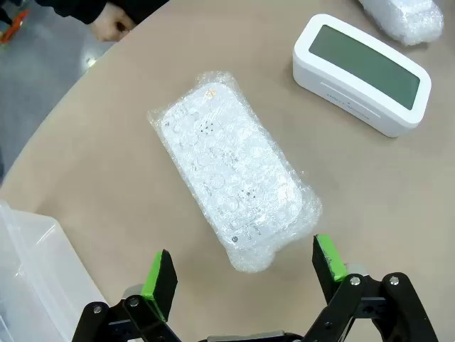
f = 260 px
<question>Tell me how far it is between the bubble-wrapped clock near 232,172 and the bare digital clock near 362,70. Answer in metres.</question>
<answer>0.147 m</answer>
<question>In this picture, how far from the camera is the bubble-wrapped clock near 232,172 in metres?</question>
<answer>0.198 m</answer>
<question>How long is the bubble-wrapped clock near 232,172 please in metres?</question>
<answer>0.151 m</answer>
